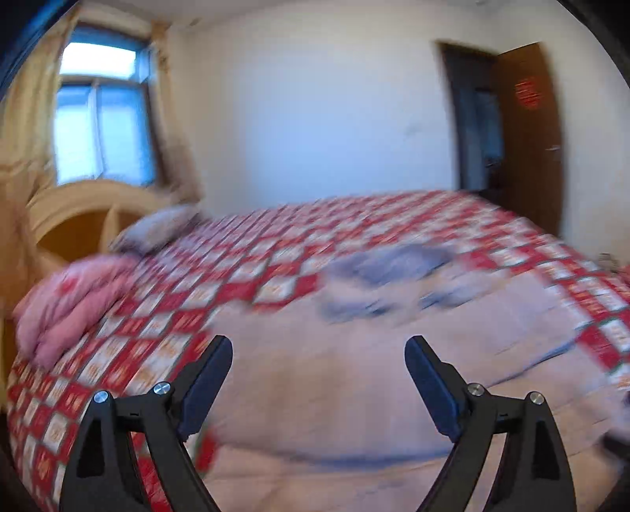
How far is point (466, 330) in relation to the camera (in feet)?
0.919

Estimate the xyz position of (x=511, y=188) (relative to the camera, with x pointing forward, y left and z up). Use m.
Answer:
(1.963, -2.191, 0.930)

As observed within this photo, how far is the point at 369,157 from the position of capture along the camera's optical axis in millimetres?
1977

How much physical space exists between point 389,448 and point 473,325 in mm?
215

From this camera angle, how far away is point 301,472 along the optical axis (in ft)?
0.502

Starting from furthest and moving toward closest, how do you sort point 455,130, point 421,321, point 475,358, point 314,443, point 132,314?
point 455,130
point 132,314
point 421,321
point 475,358
point 314,443

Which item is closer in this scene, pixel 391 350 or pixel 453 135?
pixel 391 350

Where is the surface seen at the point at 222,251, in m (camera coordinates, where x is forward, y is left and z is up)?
(0.823, 0.340, 0.068)

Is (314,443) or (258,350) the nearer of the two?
(314,443)

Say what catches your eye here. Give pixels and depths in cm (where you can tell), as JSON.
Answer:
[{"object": "pink folded quilt", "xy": [71, 303]}, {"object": "grey pillow", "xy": [158, 229], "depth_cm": 106.7}, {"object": "coat", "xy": [339, 378], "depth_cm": 25.2}, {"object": "wooden headboard", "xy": [83, 213]}]

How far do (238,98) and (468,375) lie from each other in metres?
2.381

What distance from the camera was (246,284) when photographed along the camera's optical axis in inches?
22.23

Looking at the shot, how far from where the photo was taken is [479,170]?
3.279 m

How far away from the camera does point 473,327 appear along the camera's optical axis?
280mm

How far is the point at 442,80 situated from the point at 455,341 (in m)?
2.523

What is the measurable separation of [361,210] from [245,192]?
1435mm

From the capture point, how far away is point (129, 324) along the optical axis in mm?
467

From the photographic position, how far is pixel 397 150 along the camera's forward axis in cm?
193.4
